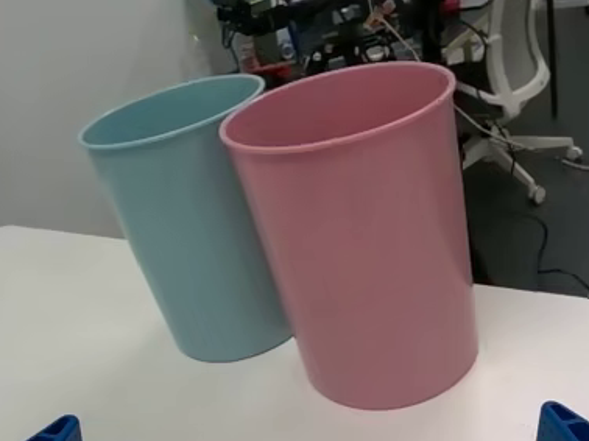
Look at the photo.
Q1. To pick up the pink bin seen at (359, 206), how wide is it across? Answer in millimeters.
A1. 139 mm

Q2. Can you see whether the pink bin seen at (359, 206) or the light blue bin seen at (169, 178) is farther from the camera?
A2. the light blue bin

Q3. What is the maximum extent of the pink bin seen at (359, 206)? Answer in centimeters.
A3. 26.3 cm

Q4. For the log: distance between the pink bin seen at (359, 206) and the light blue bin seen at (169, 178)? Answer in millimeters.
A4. 168 mm

